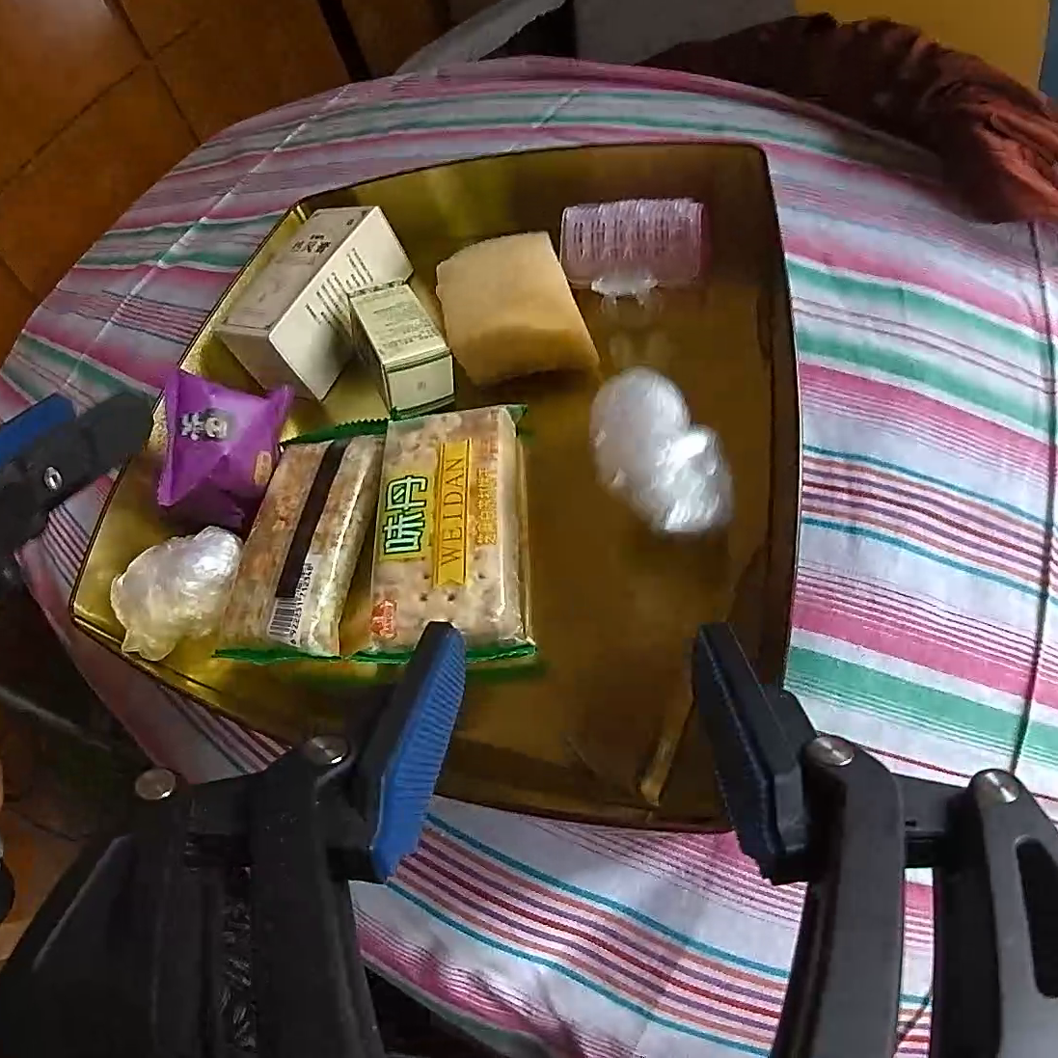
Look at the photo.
The distance of the cream box at (315, 297) from the blurred white plastic ball at (663, 451) is about 18.6 cm.
The distance of the small green box at (402, 345) from the dark red cloth at (1024, 123) is about 38.0 cm.
The distance of the yellow sponge at (513, 307) from the purple snack packet at (219, 437) is about 13.3 cm.
Width-wise, the blurred white plastic ball comes in at 3.7 cm.
Based on the photo, the length of the blurred white plastic ball is estimated at 6.1 cm.
